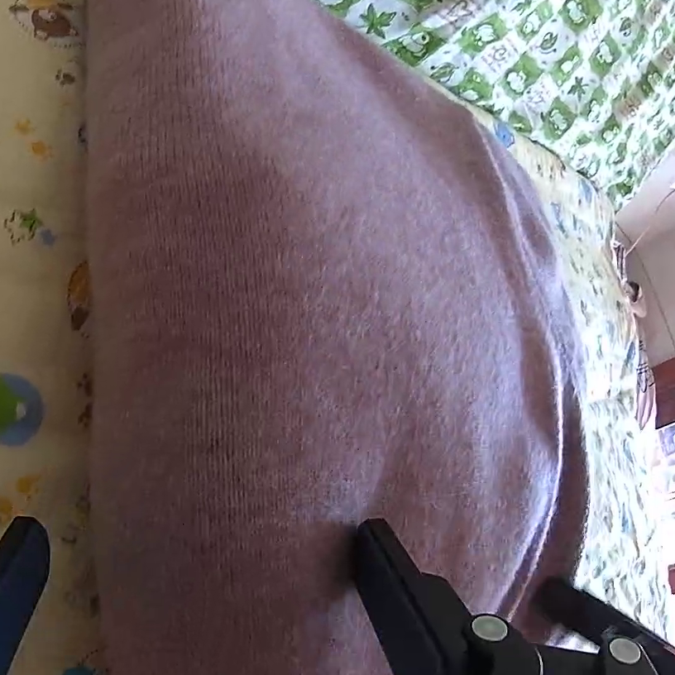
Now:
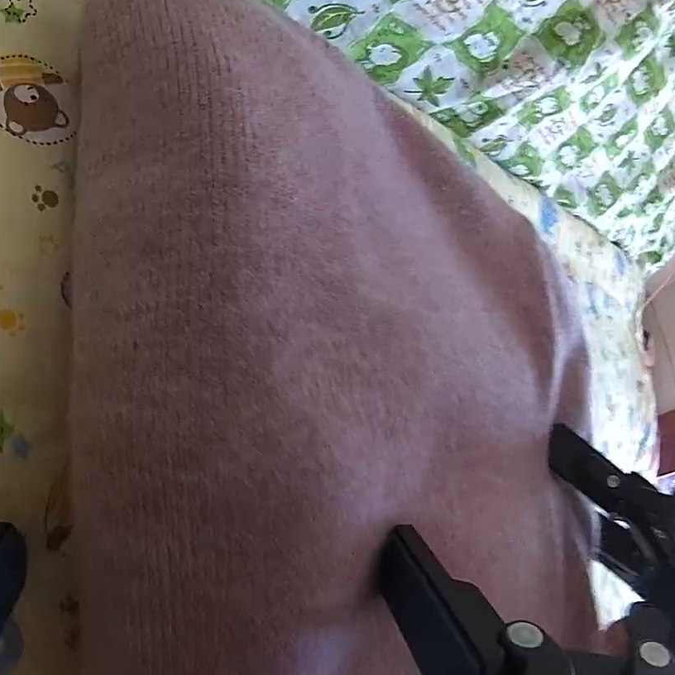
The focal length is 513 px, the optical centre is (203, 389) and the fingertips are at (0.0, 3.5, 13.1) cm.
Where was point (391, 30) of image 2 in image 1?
out of view
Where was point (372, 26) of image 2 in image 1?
out of view
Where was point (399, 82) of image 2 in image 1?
[347, 18]
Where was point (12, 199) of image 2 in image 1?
[42, 76]
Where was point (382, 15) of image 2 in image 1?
out of view
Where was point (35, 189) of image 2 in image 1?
[57, 71]
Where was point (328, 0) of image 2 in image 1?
out of view
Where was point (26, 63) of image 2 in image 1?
out of view
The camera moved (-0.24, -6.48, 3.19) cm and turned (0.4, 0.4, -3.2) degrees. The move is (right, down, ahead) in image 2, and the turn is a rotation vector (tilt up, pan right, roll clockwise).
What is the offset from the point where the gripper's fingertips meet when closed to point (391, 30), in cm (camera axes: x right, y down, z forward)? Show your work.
Same point in image 1: out of view, so can't triangulate
Estimated depth ≈ 19.5 cm
Right of the camera ≈ 9.3 cm
Down from the camera ≈ -17.7 cm
From the fingertips = (right, down, depth) − fingertips = (9.3, -17.7, 19.5) − (0.0, 3.5, 13.1) = (9.3, -21.2, 6.4) cm
Would the fingertips close on that exact spot? no
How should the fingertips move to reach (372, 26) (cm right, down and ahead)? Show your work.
Same point in image 1: out of view, so can't triangulate
Estimated depth ≈ 19.4 cm
Right of the camera ≈ 8.2 cm
Down from the camera ≈ -17.6 cm
From the fingertips = (right, down, depth) − fingertips = (8.2, -17.6, 19.4) − (0.0, 3.5, 13.1) = (8.2, -21.1, 6.3) cm
Would the fingertips close on that exact spot? no
